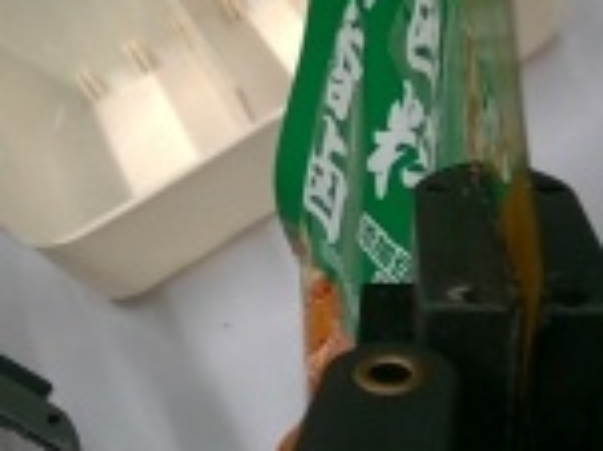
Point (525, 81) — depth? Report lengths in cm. 33.1cm
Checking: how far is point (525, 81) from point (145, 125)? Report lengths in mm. 169mm
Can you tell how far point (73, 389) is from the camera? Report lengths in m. 0.321m
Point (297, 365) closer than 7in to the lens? Nope
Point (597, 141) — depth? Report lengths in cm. 30.0cm
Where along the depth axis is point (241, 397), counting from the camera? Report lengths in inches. 11.6in
